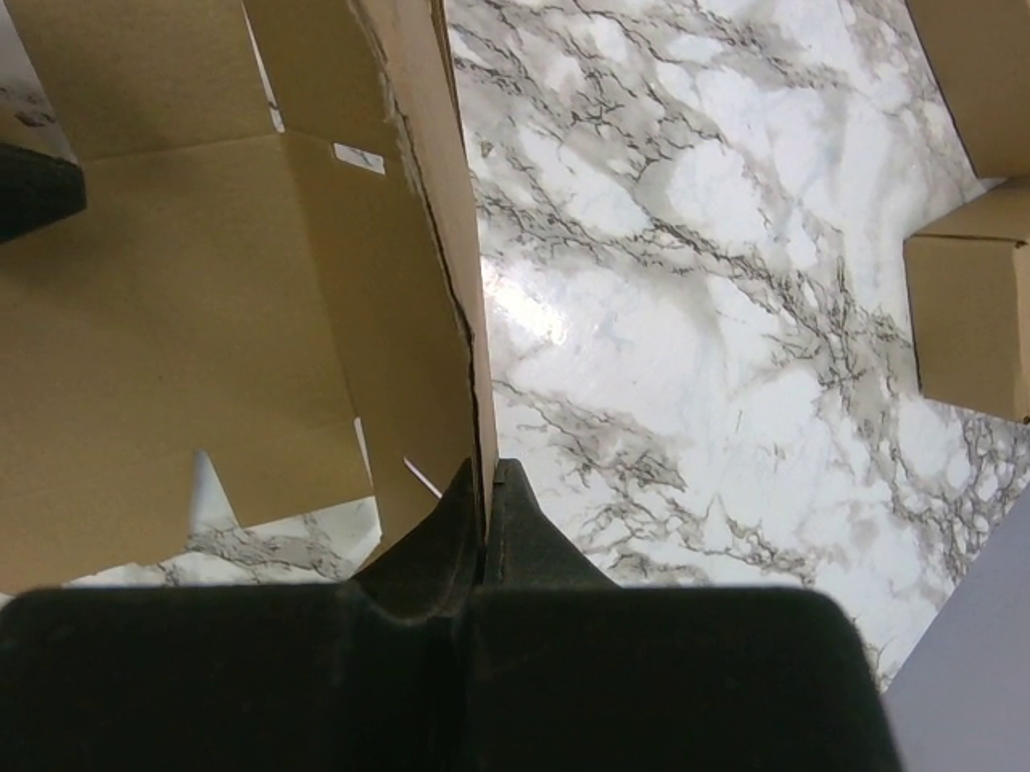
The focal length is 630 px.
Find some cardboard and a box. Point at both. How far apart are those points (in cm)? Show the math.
Cardboard: pixel (968, 261), depth ≈ 33.6 cm
Box: pixel (259, 285), depth ≈ 21.6 cm
Difference across the image ≈ 33.2 cm
Depth difference = 33.6 - 21.6 = 12.0 cm
Straight-line distance = sqrt(difference across the image^2 + depth difference^2) = sqrt(33.2^2 + 12.0^2) = 35.3 cm
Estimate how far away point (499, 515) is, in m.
0.106
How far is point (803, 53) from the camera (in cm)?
30.6
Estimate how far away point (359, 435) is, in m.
0.254
